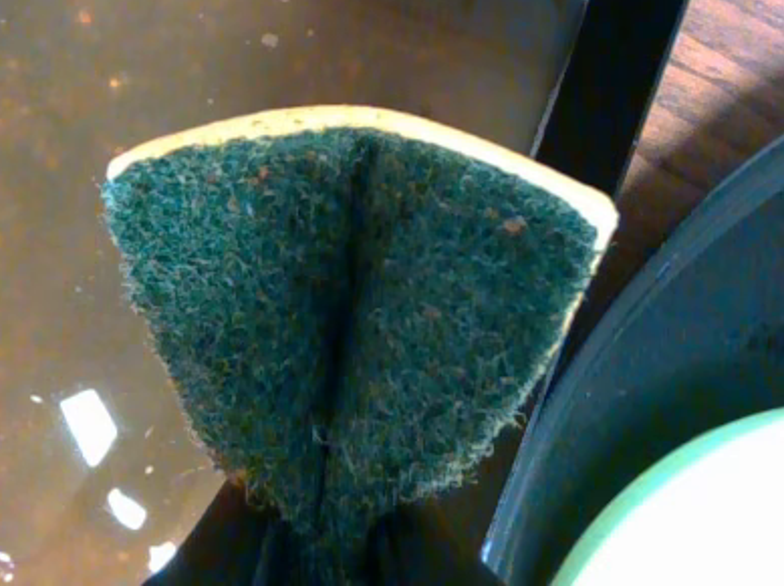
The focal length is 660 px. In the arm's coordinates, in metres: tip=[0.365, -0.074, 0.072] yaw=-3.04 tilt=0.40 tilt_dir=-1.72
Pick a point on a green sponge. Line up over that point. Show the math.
Green sponge: at (394, 286)
Where the gripper would land: (320, 455)
Gap right in the picture ≈ 0.005 m
Gap up in the picture ≈ 0.029 m
Picture right, in the arm's axes = (cos(yaw), sin(yaw)) = (cos(-3.04), sin(-3.04)) = (-0.995, -0.101)
Picture up, in the arm's axes = (-sin(yaw), cos(yaw)) = (0.101, -0.995)
Move = gap right × picture right + gap up × picture up = 0.005 × (-0.995, -0.101) + 0.029 × (0.101, -0.995) = (-0.002, -0.029) m
Target = tip + move = (0.365, -0.074) + (-0.002, -0.029) = (0.363, -0.103) m
Distance to move = √((-0.002)² + (-0.029)²) = 0.029 m
Lined up before the move (within 0.02 m)? 0.029 ≥ 0.02, so no
